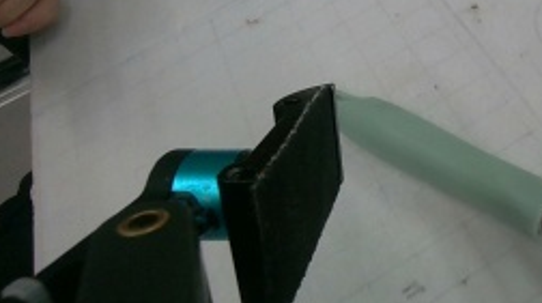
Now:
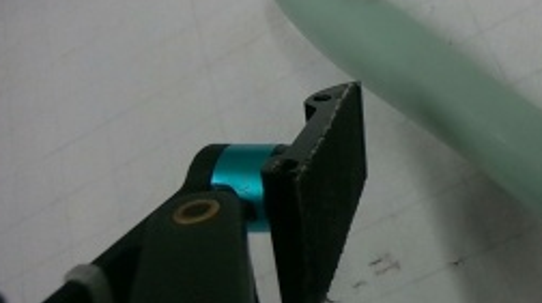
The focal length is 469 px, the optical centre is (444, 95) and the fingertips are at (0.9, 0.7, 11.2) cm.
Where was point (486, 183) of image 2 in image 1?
[479, 223]
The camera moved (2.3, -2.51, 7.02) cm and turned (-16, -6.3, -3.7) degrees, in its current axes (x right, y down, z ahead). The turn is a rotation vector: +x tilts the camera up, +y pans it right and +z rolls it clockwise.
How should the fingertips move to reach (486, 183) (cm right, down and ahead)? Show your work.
Same point in image 1: (479, 223)
Lens distortion: small
Corrected for the turn = (479, 223) rotated by (16, 6.3, 3.7) degrees = (526, 93)
Shift in y = 93 - 183 = -90 px
Pixels from centre = 93 - 95 = -2 px
Depth = (focal length * move down - pixels from centre * move ahead) / shift = (469 * (-2.51) - (-2) * 7.02) / (-90) = (-1177.19 - (-14.04)) / (-90) = -1163.15 / (-90) = 12.9 cm
Right of the camera = (x - centre x) * depth / focal length = (486 - 444) * 12.9 / 469 = 1.2 cm
Down from the camera = (y - centre y) * depth / focal length = (183 - 95) * 12.9 / 469 = 2.4 cm
Offset = (right, down, depth) - fingertips = (1.2, 2.4, 12.9) - (0.9, 0.7, 11.2) = (0.3, 1.7, 1.7) cm
Would the fingertips close on that exact spot? no
